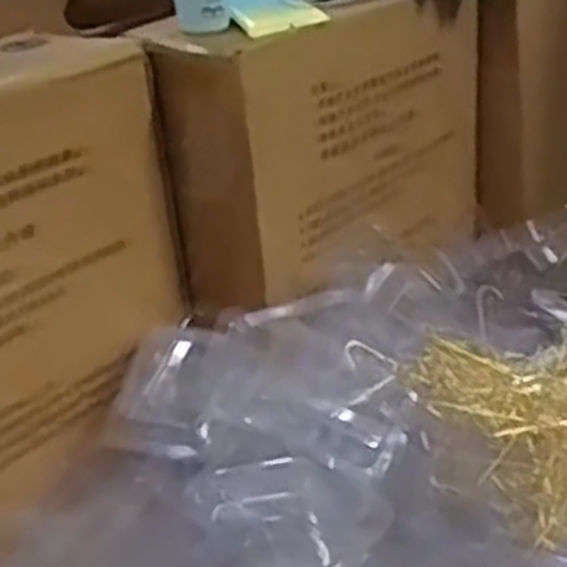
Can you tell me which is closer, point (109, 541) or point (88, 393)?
point (109, 541)

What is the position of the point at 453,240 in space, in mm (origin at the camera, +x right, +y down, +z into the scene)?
(140, -35, 827)

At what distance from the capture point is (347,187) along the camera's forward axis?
0.717 metres

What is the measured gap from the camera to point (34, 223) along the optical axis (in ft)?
1.985

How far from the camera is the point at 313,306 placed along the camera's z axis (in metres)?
0.616

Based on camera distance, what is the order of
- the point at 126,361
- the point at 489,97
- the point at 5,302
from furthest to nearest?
1. the point at 489,97
2. the point at 126,361
3. the point at 5,302

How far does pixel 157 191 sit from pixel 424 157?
225 mm

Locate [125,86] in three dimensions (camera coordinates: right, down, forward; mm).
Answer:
(-96, -120, 621)

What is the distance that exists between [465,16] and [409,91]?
9.6 cm

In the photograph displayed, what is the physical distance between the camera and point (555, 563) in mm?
500

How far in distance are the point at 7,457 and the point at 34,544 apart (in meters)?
0.055

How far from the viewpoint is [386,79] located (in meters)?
0.718

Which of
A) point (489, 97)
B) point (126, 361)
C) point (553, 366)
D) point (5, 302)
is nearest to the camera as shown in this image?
point (553, 366)

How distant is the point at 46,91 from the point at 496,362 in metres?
0.294

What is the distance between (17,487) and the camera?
0.633 metres

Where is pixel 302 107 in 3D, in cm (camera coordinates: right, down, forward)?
(1.3, -11.4, 65.4)

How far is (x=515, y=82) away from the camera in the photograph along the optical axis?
80.5 cm

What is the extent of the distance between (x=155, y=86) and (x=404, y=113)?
19.7cm

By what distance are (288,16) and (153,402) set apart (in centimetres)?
26.3

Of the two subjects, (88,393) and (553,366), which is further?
(88,393)

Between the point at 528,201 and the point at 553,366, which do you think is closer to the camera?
the point at 553,366

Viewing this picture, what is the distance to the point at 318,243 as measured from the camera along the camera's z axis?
0.698 meters

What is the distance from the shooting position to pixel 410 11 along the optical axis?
2.375 feet
